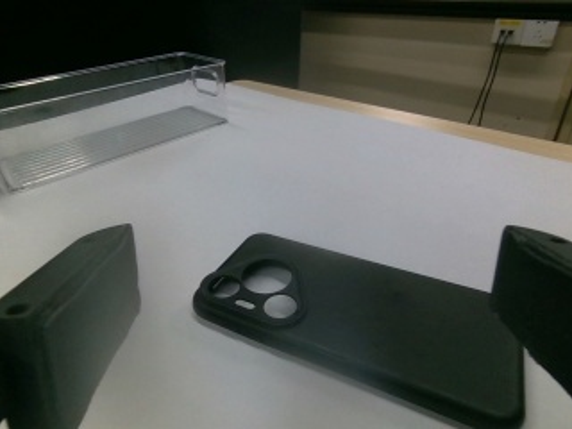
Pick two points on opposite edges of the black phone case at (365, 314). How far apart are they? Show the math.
Physical size ≈ 16.1 cm
Opposite edges: (228, 260), (522, 377)
Size in pixels = √((522 - 228)² + (377 - 260)²) = 316 px
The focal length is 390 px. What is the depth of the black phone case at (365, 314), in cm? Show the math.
Depth = focal length · physical size / size in pixels = 390 · 16.1 / 316 = 19.9 cm
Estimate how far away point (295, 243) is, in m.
0.253
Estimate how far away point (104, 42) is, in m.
0.953
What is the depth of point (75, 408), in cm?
6.6
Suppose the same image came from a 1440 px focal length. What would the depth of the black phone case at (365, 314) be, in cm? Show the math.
Depth = focal length · physical size / size in pixels = 1440 · 16.1 / 316 = 73.4 cm
